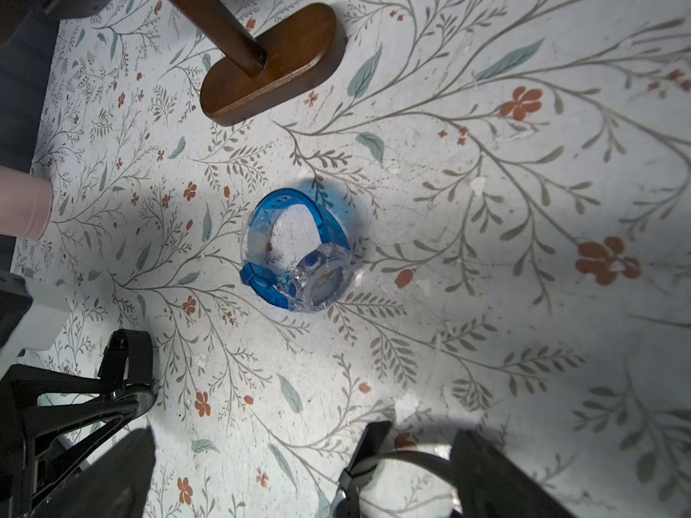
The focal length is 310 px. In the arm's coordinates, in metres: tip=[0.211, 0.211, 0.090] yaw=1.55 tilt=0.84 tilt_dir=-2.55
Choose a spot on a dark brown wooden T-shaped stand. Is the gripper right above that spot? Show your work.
Dark brown wooden T-shaped stand: pixel (272, 66)
Going straight down, the gripper lands at: (392, 401)
Gap right in the image ≈ -0.067 m
Gap up in the image ≈ 0.203 m
Image right, in the arm's axes = (cos(yaw), sin(yaw)) = (cos(1.55), sin(1.55)) = (0.021, 1.000)
Image up, in the arm's axes = (-sin(yaw), cos(yaw)) = (-1.000, 0.021)
Move = gap right × image right + gap up × image up = -0.067 × (0.021, 1.000) + 0.203 × (-1.000, 0.021) = (-0.204, -0.063) m
Goal = tip + move = (0.211, 0.211) + (-0.204, -0.063) = (0.007, 0.148) m
Distance to move = √((-0.204)² + (-0.063)²) = 0.214 m
Lined up (within 0.02 m)? 0.214 ≥ 0.02, so no
